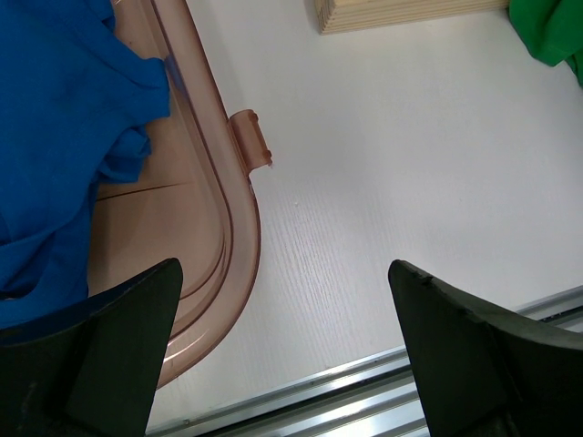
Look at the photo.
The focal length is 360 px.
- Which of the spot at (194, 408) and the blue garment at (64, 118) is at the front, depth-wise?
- the blue garment at (64, 118)
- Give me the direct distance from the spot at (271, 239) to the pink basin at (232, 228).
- 99 millimeters
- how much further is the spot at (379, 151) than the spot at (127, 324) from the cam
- 257 millimeters
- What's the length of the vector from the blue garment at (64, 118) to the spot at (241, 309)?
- 183 millimeters
